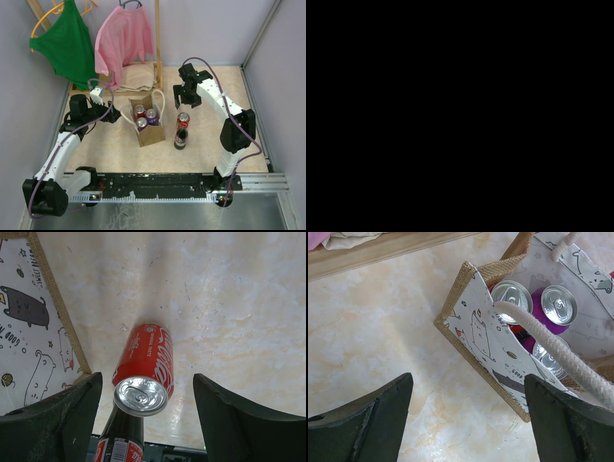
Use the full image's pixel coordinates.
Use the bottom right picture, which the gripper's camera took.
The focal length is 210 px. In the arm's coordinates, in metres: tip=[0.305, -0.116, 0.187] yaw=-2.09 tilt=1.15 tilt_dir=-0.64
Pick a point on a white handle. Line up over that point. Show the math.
White handle: at (562, 362)
Going straight down, the gripper lands at: (440, 395)
Error right in the picture ≈ 0.042 m
Error up in the picture ≈ 0.003 m
Picture right, in the arm's axes = (cos(yaw), sin(yaw)) = (cos(-2.09), sin(-2.09)) = (-0.496, -0.868)
Picture up, in the arm's axes = (-sin(yaw), cos(yaw)) = (0.868, -0.496)
Move = error right · picture right + error up · picture up = 0.042 · (-0.496, -0.868) + 0.003 · (0.868, -0.496) = (-0.018, -0.038) m
Goal = tip + move = (0.305, -0.116) + (-0.018, -0.038) = (0.287, -0.154) m
Distance to move = √((-0.018)² + (-0.038)²) = 0.042 m
Lined up before moving (within 0.02 m)? 0.042 ≥ 0.02, so no
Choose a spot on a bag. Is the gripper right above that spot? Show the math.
Bag: at (481, 335)
Going straight down, the gripper lands at: (440, 395)
Error right in the picture ≈ 0.032 m
Error up in the picture ≈ 0.060 m
Picture right, in the arm's axes = (cos(yaw), sin(yaw)) = (cos(-2.09), sin(-2.09)) = (-0.496, -0.868)
Picture up, in the arm's axes = (-sin(yaw), cos(yaw)) = (0.868, -0.496)
Move = error right · picture right + error up · picture up = 0.032 · (-0.496, -0.868) + 0.060 · (0.868, -0.496) = (0.036, -0.058) m
Goal = tip + move = (0.305, -0.116) + (0.036, -0.058) = (0.341, -0.174) m
Distance to move = √(0.036² + (-0.058)²) = 0.068 m
Lined up (within 0.02 m)? 0.068 ≥ 0.02, so no
